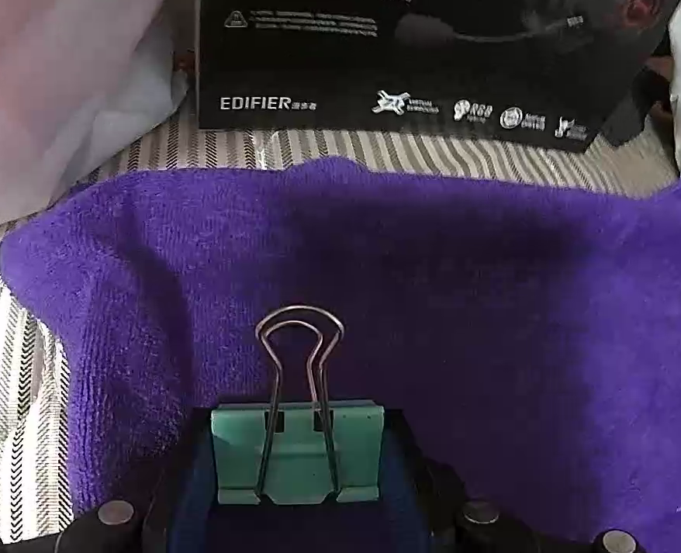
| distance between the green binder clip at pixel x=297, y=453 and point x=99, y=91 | 12.9 cm |
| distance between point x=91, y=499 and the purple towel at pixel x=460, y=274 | 12.8 cm |
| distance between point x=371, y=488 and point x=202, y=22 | 15.7 cm |
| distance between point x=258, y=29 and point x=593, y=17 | 14.1 cm |
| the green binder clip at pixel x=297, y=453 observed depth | 11.1 cm |
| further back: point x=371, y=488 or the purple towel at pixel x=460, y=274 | the purple towel at pixel x=460, y=274 |
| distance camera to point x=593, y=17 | 16.2 cm |
